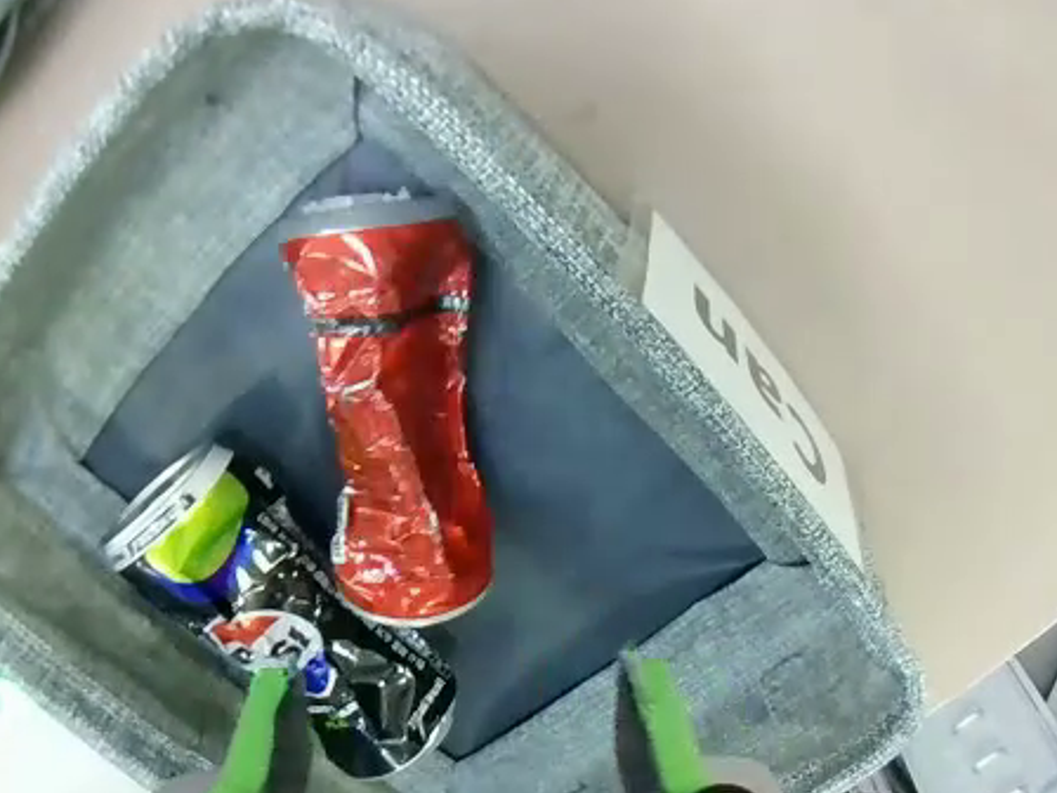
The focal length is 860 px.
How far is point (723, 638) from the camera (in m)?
0.302
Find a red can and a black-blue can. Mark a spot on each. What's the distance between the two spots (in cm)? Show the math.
Red can: at (395, 414), depth ≈ 24.1 cm
Black-blue can: at (286, 624), depth ≈ 27.0 cm
Gap in the image plane ≈ 7.4 cm
Depth gap = 27.0 - 24.1 = 2.9 cm
Straight-line distance = √(gap in the image plane² + depth gap²) = √(7.4² + 2.9²) = 7.9 cm
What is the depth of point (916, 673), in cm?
22.4
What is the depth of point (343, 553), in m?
0.263
